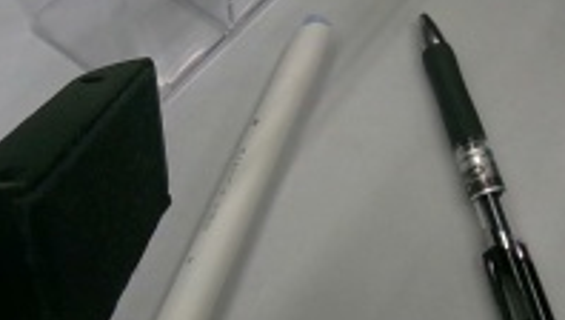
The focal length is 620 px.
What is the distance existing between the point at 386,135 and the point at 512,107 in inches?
1.89

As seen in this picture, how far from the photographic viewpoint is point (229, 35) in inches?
8.89

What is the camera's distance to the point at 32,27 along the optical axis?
0.734 feet

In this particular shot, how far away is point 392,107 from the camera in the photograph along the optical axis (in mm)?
214

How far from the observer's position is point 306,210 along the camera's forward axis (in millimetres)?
198

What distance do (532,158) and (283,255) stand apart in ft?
0.298

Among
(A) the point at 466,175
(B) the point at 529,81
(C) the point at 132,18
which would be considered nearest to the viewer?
(C) the point at 132,18

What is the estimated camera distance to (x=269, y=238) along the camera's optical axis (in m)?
0.195

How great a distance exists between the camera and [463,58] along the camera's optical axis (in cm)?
22.3

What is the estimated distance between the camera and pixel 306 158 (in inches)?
8.10

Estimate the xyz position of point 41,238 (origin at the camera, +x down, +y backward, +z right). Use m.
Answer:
(0.009, -0.074, -0.027)

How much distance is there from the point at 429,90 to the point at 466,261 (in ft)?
0.206

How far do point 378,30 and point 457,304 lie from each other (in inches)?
4.07

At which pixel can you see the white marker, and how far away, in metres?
[224,238], 0.188 metres

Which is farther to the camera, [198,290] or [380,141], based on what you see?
[380,141]

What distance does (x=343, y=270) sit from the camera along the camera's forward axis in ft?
0.623

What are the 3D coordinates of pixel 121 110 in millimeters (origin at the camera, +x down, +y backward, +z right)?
(-7, -92, -23)
